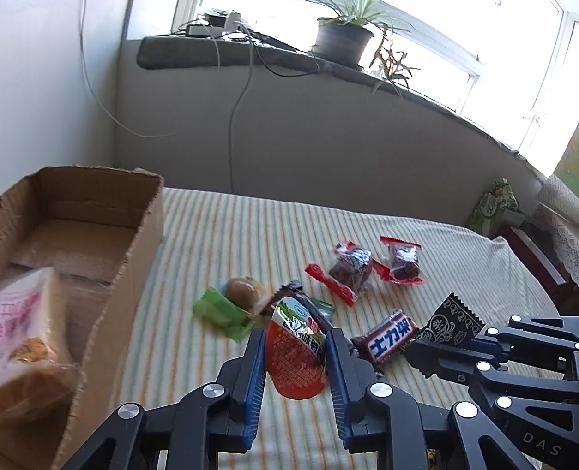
- Let me know the depth of pixel <434, 306>. Report lengths in cm.
- The picture puts pixel <434, 306> at a depth of 27.5 centimetres.
- What's the depth of pixel <439, 372> in this frame in cm?
- The depth of pixel <439, 372> is 12.0 centimetres.
- Compute the norm of the vector from pixel <471, 62> to pixel <375, 454>. Report lengths in cm.
- A string stretched from pixel <471, 62> to pixel <375, 454> would measure 189.8 centimetres.
- In terms of depth, which comes first from the camera: pixel <471, 62> or pixel <375, 454>?
- Of the two, pixel <471, 62> and pixel <375, 454>, the one nearest the camera is pixel <375, 454>.
- Is pixel <447, 142> more in the foreground than pixel <359, 350>? Reply YES or NO.
- NO
- how far apart pixel <359, 350> and pixel <447, 142>
Report lengths in cm.
- From pixel <359, 350> to pixel <447, 142> it is 75.1 centimetres.
- Please compute the straight-line distance between pixel <434, 306> and pixel <439, 372>. Report lengths in cm.
- A string stretched from pixel <434, 306> to pixel <439, 372> would measure 17.5 centimetres.
- In this picture, how far from the camera is pixel <80, 393> in cm?
- The estimated depth of pixel <80, 393> from the camera is 8.2 centimetres.
